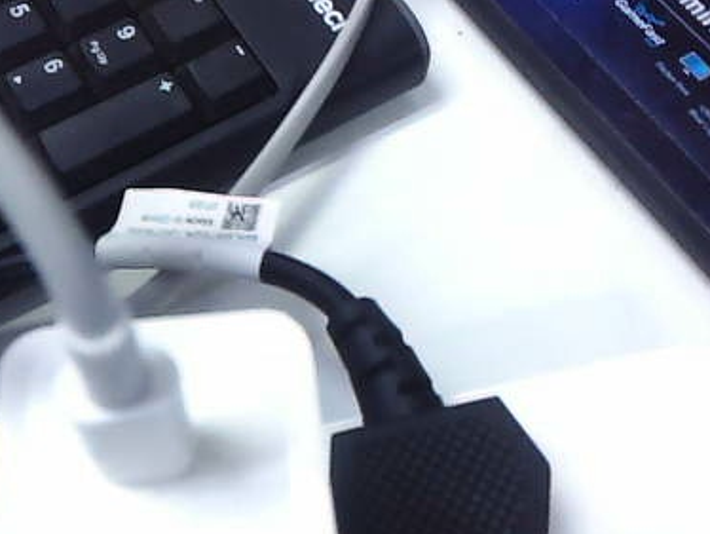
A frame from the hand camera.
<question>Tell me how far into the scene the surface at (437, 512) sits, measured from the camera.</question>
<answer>Around 130 millimetres</answer>
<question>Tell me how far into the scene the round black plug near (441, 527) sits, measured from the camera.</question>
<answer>Around 129 millimetres</answer>
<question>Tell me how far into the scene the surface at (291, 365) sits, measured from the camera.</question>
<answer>Around 92 millimetres</answer>
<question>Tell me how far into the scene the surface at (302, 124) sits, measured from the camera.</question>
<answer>Around 200 millimetres</answer>
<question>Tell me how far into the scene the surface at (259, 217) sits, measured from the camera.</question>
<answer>Around 172 millimetres</answer>
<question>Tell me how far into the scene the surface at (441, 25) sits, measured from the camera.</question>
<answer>Around 236 millimetres</answer>
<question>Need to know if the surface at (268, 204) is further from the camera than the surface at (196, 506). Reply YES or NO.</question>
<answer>YES</answer>
